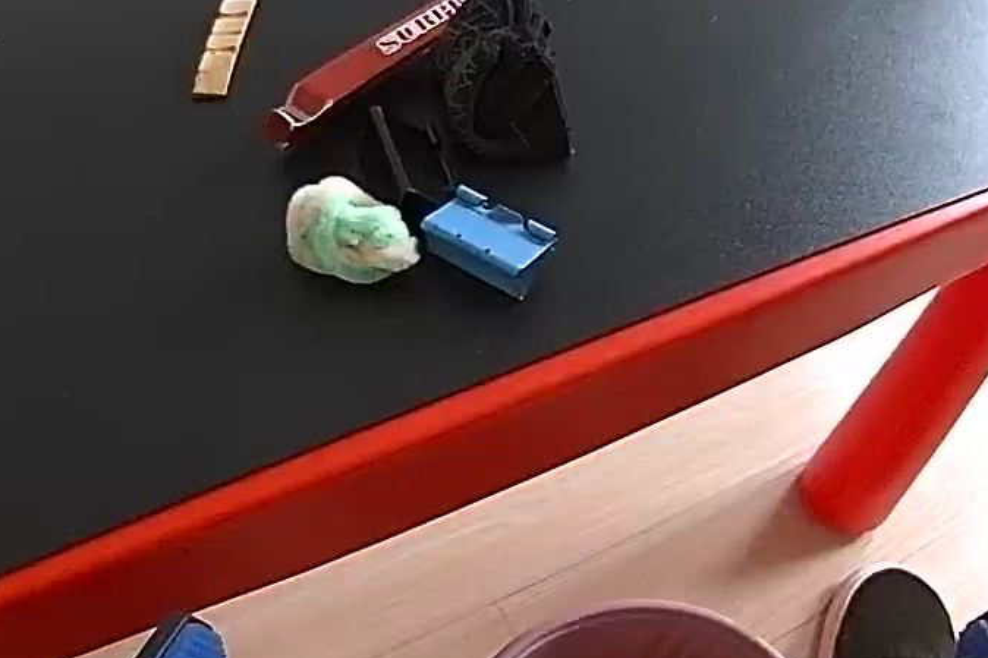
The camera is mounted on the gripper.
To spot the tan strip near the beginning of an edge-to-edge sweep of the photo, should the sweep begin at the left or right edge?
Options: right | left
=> left
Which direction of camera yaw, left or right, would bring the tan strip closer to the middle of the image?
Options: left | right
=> left
